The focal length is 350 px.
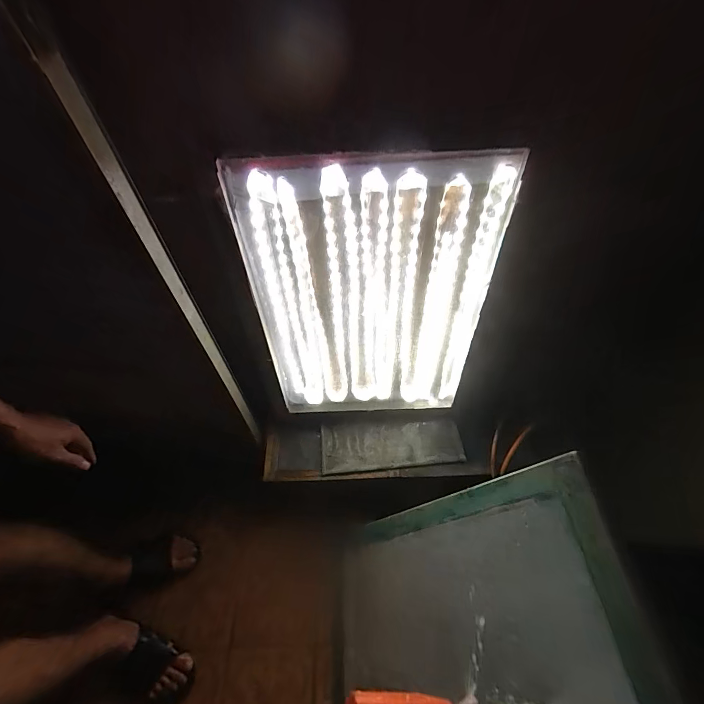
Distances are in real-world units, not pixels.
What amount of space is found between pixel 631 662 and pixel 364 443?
2.104 ft

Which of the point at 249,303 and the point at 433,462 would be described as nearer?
the point at 249,303

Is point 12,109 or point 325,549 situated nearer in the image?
point 12,109

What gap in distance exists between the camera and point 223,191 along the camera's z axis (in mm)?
520

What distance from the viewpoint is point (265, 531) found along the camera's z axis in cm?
93.6

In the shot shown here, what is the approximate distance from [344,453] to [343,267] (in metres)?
0.52

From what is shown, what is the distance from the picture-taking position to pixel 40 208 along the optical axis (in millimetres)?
401

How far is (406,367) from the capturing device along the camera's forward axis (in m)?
0.83

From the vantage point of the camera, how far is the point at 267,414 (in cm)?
85.5

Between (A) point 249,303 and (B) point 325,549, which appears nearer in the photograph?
(A) point 249,303

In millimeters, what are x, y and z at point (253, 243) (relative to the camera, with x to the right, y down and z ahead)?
(-172, -189, 604)

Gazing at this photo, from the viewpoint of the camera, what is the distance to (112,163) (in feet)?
1.26

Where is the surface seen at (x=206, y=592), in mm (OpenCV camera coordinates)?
(-363, 601, 863)

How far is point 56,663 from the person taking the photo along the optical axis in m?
0.57

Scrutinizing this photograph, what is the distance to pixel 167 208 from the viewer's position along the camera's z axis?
0.54 m

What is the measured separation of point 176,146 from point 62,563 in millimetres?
750

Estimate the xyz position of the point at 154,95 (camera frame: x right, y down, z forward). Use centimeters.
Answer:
(-24.0, -31.1, 41.9)

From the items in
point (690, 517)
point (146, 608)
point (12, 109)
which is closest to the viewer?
point (12, 109)

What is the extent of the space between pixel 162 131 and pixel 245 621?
101.8cm

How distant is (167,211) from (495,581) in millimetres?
749

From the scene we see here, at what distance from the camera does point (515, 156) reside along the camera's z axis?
1.635 feet

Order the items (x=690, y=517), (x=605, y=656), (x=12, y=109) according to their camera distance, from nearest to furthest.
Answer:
(x=12, y=109), (x=605, y=656), (x=690, y=517)

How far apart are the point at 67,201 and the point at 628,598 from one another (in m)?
0.77
